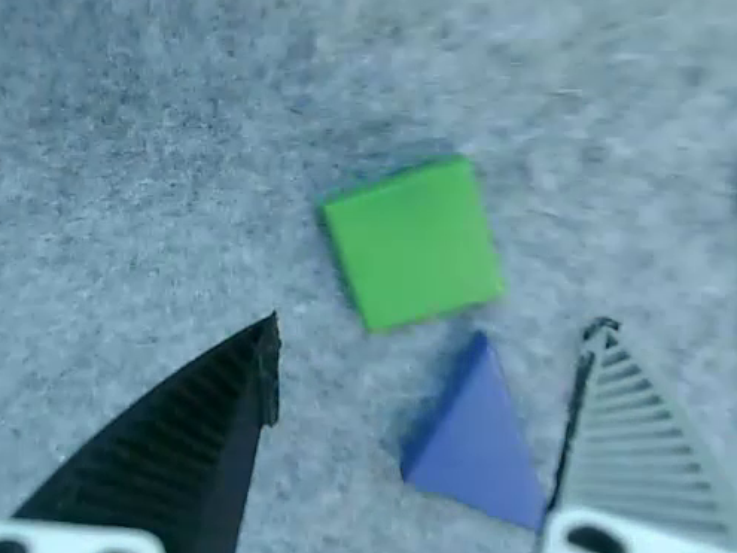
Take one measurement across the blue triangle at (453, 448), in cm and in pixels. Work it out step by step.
Physical span ~ 3.3 cm
Edge pixels: (400, 466), (522, 426)
Span in the image = sqrt((522 - 400)**2 + (466 - 426)**2) = 128 px
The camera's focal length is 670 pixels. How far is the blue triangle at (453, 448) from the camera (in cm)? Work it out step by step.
Distance = focal length * physical span / span in the image = 670 * 3.3 / 128 = 17.3 cm
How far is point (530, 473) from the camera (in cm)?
17.7
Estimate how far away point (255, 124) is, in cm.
15.6
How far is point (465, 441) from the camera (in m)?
0.173
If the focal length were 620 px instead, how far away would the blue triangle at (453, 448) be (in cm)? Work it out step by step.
Distance = focal length * physical span / span in the image = 620 * 3.3 / 128 = 16.0 cm
